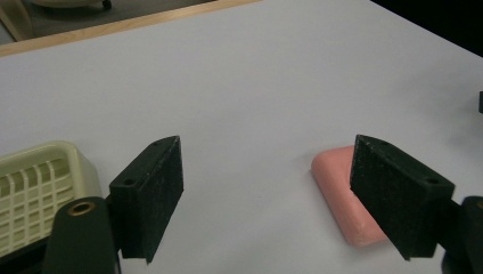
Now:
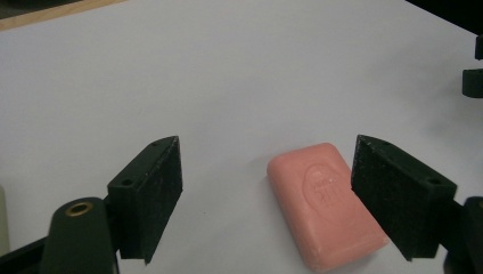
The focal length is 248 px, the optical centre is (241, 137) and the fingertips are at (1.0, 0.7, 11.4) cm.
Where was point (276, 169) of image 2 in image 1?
[321, 163]
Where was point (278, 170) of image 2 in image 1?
[323, 163]
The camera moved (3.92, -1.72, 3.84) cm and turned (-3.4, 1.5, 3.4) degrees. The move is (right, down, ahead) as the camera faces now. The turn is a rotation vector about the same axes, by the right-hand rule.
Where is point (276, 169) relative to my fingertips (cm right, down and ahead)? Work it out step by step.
Same point in image 1: (321, 163)
Lens distortion: small
With the camera's turn undone = (321, 163) rotated by (3.4, -1.5, -3.4) degrees = (315, 144)
Shift in x = 315 - 276 = 39 px
Pixels from centre = 315 - 241 = 74 px
Depth = (focal length × move right - pixels from centre × move ahead) / shift = (248 × 3.92 - 74 × 3.84) / 39 = (972.16 - 284.16) / 39 = 688 / 39 = 17.6 cm
Right of the camera = (x - centre x) × depth / focal length = (276 - 241) × 17.6 / 248 = 2.5 cm
Down from the camera = (y - centre y) × depth / focal length = (169 - 137) × 17.6 / 248 = 2.3 cm
From the fingertips = (right, down, depth) - fingertips = (2.5, 2.3, 17.6) - (1.0, 0.7, 11.4) = (1.5, 1.6, 6.2) cm
Between the fingers? no
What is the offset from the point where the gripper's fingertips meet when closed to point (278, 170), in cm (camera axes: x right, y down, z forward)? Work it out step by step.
Same point in image 1: (323, 163)
Lens distortion: small
With the camera's turn undone = (323, 163) rotated by (3.4, -1.5, -3.4) degrees = (317, 143)
Shift in x = 317 - 278 = 39 px
Pixels from centre = 317 - 241 = 76 px
Depth = (focal length × move right - pixels from centre × move ahead) / shift = (248 × 3.92 - 76 × 3.84) / 39 = (972.16 - 291.84) / 39 = 680.32 / 39 = 17.4 cm
Right of the camera = (x - centre x) × depth / focal length = (278 - 241) × 17.4 / 248 = 2.6 cm
Down from the camera = (y - centre y) × depth / focal length = (170 - 137) × 17.4 / 248 = 2.3 cm
From the fingertips = (right, down, depth) - fingertips = (2.6, 2.3, 17.4) - (1.0, 0.7, 11.4) = (1.6, 1.6, 6.0) cm
Between the fingers? no
